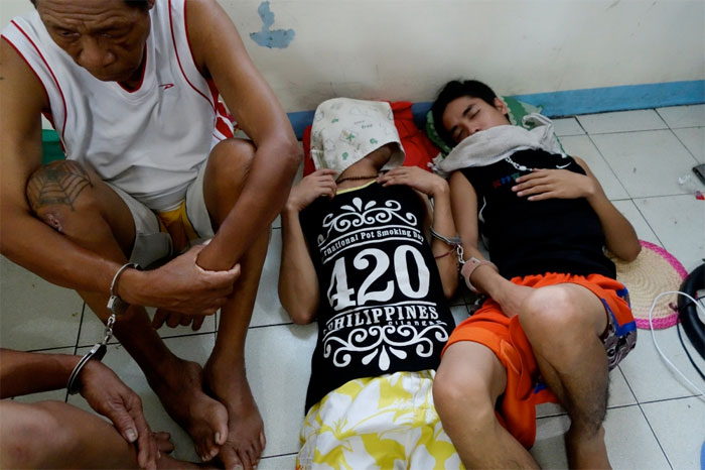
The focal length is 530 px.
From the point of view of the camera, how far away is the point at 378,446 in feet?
3.57

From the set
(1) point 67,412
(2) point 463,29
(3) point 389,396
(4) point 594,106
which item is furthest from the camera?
(4) point 594,106

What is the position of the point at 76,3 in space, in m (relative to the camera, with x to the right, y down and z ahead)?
(-0.45, -0.37, 0.86)

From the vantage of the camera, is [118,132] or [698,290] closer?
[118,132]

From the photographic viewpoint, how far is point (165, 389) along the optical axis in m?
1.24

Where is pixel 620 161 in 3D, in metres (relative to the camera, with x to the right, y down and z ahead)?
(0.96, -0.26, 1.91)

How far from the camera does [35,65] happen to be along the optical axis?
3.33 feet

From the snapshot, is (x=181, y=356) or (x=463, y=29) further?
(x=463, y=29)

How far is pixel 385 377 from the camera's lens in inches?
44.8

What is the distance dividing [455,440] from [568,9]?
1435 millimetres

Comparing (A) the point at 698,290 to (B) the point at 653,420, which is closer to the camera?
(B) the point at 653,420

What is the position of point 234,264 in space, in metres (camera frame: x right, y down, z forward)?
(-0.24, 0.06, 1.08)

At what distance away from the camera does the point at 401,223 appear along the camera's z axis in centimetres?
141

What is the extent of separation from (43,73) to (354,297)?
2.62ft

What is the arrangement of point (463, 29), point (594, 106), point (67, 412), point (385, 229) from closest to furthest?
1. point (67, 412)
2. point (385, 229)
3. point (463, 29)
4. point (594, 106)

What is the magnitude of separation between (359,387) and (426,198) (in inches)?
25.3

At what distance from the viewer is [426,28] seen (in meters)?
1.72

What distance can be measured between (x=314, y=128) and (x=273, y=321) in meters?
0.60

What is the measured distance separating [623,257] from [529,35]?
31.9 inches

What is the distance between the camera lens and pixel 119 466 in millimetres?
981

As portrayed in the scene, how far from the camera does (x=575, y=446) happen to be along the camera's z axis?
1172 mm

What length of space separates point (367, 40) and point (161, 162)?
82cm

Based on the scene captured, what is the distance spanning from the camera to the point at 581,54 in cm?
190
